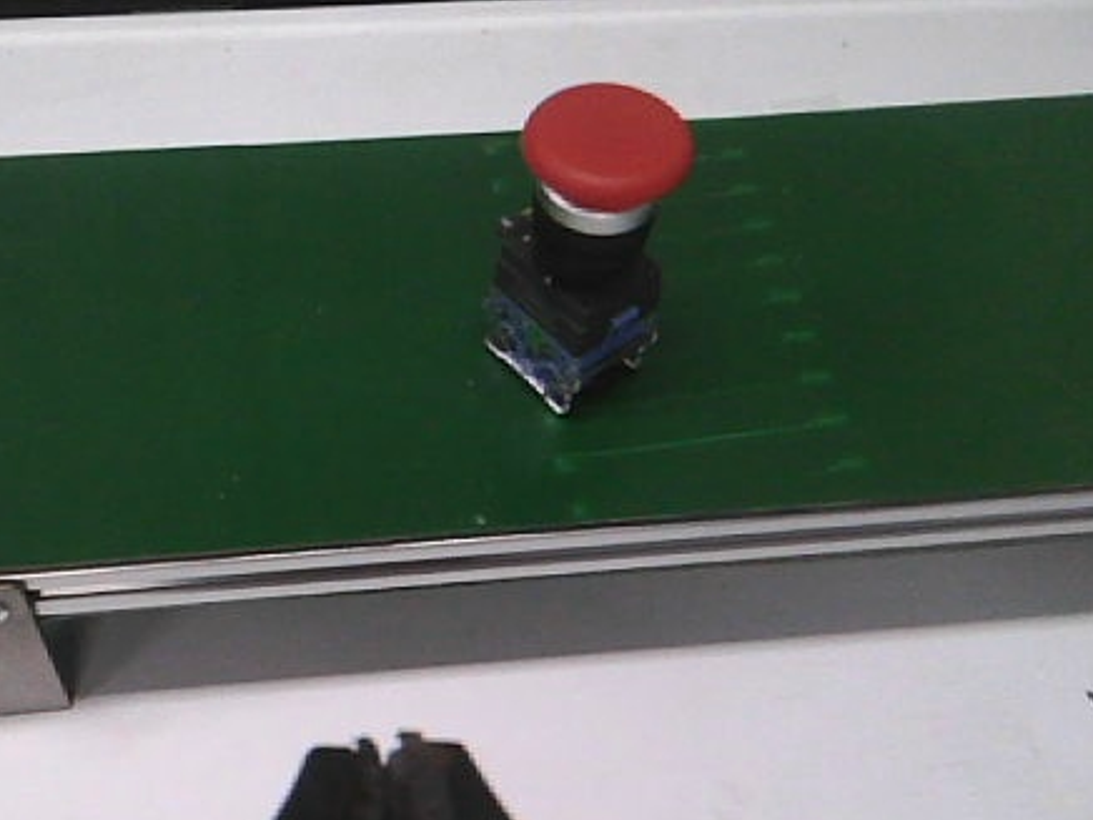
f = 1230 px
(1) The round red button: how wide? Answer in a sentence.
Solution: The physical width of the round red button comes out to 3.7 centimeters.
